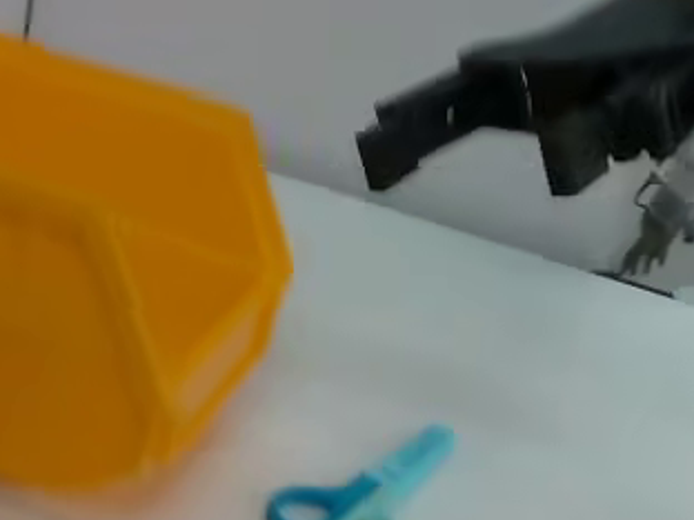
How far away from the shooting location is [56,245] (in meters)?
0.418

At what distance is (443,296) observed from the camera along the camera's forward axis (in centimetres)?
73.1

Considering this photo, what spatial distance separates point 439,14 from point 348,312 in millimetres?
237

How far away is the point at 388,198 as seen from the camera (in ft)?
2.867

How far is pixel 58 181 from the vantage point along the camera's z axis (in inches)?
21.68

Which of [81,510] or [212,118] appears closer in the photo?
[81,510]

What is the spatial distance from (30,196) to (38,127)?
140 mm

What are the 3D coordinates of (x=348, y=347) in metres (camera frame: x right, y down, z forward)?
(0.001, 0.042, 0.642)

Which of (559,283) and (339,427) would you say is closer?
(339,427)

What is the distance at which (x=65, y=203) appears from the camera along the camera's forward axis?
0.409 m

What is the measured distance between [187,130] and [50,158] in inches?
2.39

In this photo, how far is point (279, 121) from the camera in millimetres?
875

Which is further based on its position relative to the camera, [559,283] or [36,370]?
[559,283]

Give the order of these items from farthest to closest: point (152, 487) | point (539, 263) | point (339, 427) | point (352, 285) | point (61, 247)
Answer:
point (539, 263)
point (352, 285)
point (339, 427)
point (152, 487)
point (61, 247)

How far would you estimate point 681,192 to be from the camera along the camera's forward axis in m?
2.044

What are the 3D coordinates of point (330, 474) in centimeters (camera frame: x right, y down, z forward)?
(-0.7, 8.4, 52.8)

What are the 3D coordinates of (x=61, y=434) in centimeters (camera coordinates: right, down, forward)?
(-9.5, 5.8, 44.8)

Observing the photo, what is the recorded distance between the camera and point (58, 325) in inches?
16.95

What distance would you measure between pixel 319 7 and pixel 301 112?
0.222 ft

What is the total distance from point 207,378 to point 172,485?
1.77 inches

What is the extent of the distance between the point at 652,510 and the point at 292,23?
0.414m

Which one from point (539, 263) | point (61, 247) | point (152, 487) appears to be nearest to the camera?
point (61, 247)

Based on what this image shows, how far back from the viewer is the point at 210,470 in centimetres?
51.0
